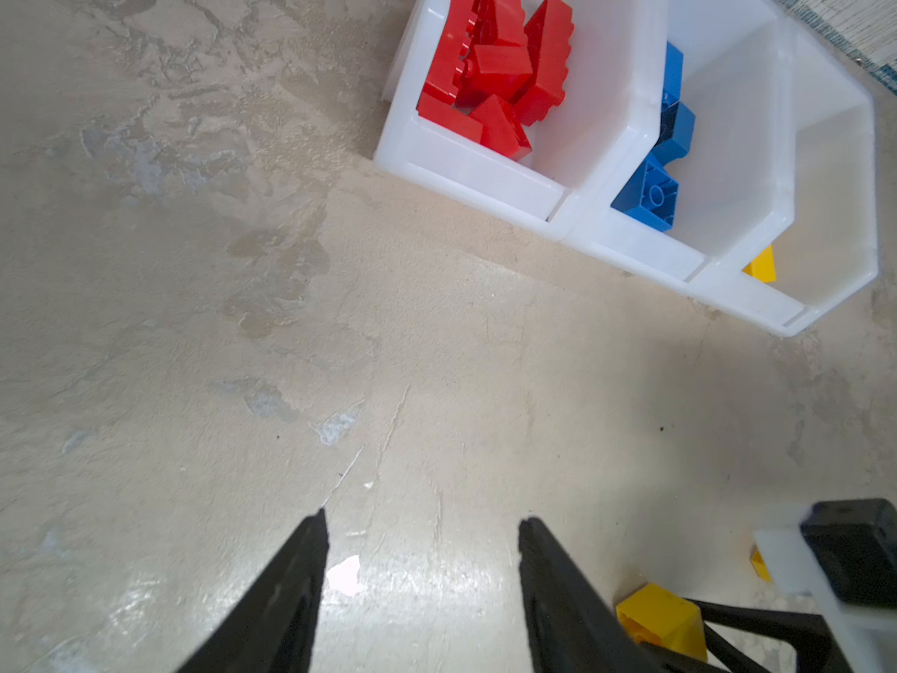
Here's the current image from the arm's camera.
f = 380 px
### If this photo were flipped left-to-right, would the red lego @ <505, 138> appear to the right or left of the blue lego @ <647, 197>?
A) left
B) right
B) right

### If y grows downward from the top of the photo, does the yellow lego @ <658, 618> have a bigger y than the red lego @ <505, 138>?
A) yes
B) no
A) yes

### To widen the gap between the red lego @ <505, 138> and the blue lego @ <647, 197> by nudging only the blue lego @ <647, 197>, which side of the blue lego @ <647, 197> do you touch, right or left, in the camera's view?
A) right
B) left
B) left

